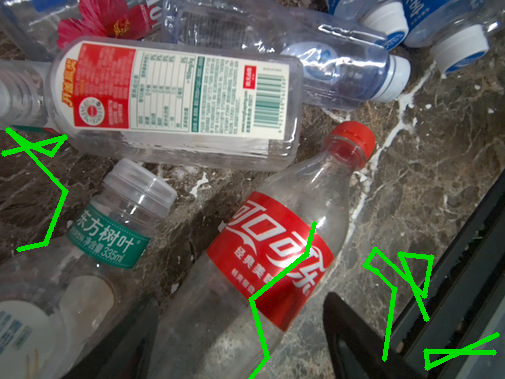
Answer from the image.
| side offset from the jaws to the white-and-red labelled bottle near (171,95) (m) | 0.03 to the left |
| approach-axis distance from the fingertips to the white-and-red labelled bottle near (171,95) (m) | 0.05 |
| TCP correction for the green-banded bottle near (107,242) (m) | 0.07 to the left, 0.01 up |
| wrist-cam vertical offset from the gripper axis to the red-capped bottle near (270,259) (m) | 0.01 up |
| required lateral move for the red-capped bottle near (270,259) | right |
